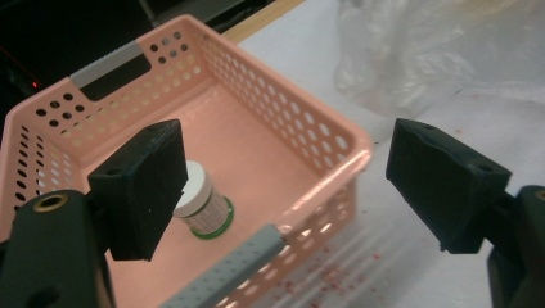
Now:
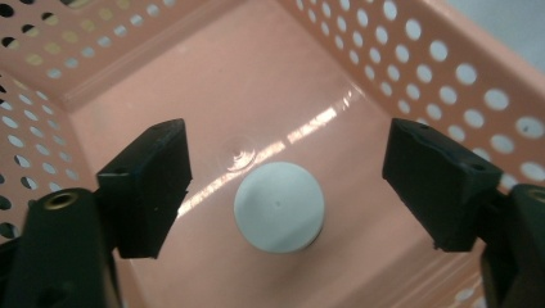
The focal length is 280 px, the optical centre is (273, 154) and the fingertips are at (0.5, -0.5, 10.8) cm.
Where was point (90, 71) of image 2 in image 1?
[101, 141]
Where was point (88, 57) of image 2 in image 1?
[100, 132]
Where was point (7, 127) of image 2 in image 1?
[38, 176]
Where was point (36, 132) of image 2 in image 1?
[55, 181]
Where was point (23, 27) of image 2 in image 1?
[63, 114]
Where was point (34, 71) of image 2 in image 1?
[64, 141]
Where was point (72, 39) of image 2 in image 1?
[92, 121]
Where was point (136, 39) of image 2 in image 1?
[132, 120]
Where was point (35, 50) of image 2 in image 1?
[67, 128]
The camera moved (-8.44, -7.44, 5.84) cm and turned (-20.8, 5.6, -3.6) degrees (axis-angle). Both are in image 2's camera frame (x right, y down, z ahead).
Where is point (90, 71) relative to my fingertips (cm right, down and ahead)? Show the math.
In image 1: (101, 141)
Lens distortion: small
With the camera's turn undone = (101, 141) rotated by (20.8, -5.6, 3.6) degrees = (45, 13)
Parallax in y = 13 − 71 = -58 px
Pixels from centre = 13 − 154 = -141 px
Depth = (focal length × move down − pixels from centre × move ahead) ÷ parallax = (280 × (-7.44) − (-141) × 5.84) ÷ (-58) = (-2083.2 − (-823.44)) ÷ (-58) = -1259.76 ÷ (-58) = 21.7 cm
Right of the camera ≈ -14.3 cm
Down from the camera ≈ -6.6 cm
Offset = (right, down, depth) − fingertips = (-14.3, -6.6, 21.7) − (0.5, -0.5, 10.8) = (-14.8, -6.1, 10.9) cm
Is that point where the fingertips would close? no
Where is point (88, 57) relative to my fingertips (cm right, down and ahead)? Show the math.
In image 1: (100, 132)
Lens distortion: small
With the camera's turn undone = (100, 132) rotated by (20.8, -5.6, 3.6) degrees = (42, 1)
Parallax in y = 1 − 57 = -56 px
Pixels from centre = 1 − 154 = -153 px
Depth = (focal length × move down − pixels from centre × move ahead) ÷ parallax = (280 × (-7.44) − (-153) × 5.84) ÷ (-56) = (-2083.2 − (-893.52)) ÷ (-56) = -1189.68 ÷ (-56) = 21.2 cm
Right of the camera ≈ -14.2 cm
Down from the camera ≈ -7.5 cm
Offset = (right, down, depth) − fingertips = (-14.2, -7.5, 21.2) − (0.5, -0.5, 10.8) = (-14.7, -7.0, 10.4) cm
Is that point where the fingertips would close? no
